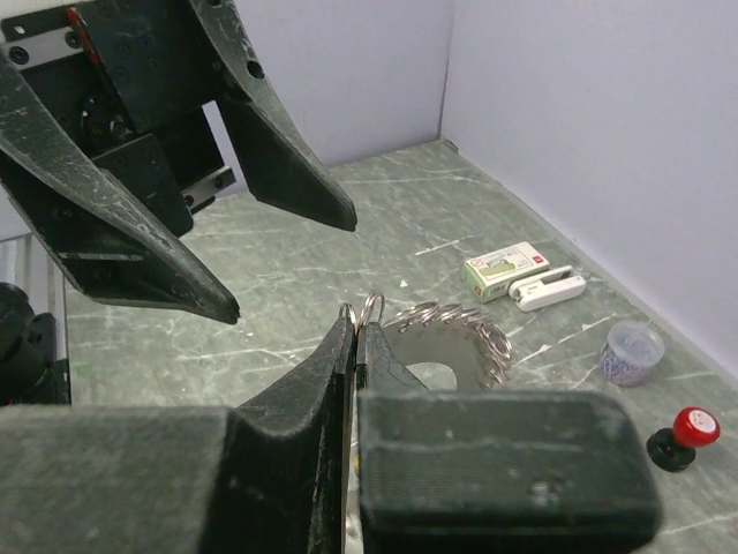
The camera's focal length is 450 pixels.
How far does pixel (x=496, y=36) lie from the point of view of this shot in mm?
737 mm.
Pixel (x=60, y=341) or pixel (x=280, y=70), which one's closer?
Pixel (x=60, y=341).
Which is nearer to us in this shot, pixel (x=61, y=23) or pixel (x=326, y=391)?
Pixel (x=326, y=391).
